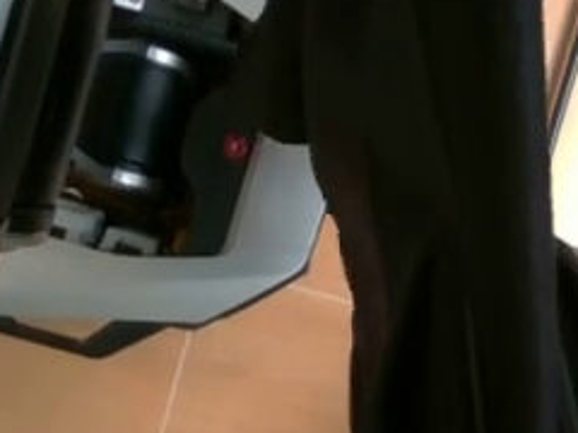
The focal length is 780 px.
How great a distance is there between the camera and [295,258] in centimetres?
96.1

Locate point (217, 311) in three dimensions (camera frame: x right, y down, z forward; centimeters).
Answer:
(-8.2, 12.0, 98.8)

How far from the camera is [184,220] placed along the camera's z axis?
99.4cm

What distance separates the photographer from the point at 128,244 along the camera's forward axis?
101.6cm

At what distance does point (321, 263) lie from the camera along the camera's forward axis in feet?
3.88

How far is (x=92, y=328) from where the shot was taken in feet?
3.35

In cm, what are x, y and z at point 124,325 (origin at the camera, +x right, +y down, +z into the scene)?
(-19.9, 13.9, 101.2)

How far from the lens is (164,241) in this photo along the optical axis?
101.6 cm

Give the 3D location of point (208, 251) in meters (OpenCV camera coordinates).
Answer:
(-0.091, 0.044, 0.973)

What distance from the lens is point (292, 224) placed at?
0.96 meters

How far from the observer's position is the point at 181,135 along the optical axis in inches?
39.10

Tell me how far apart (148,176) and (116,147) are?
0.05 m

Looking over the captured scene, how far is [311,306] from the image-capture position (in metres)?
1.20
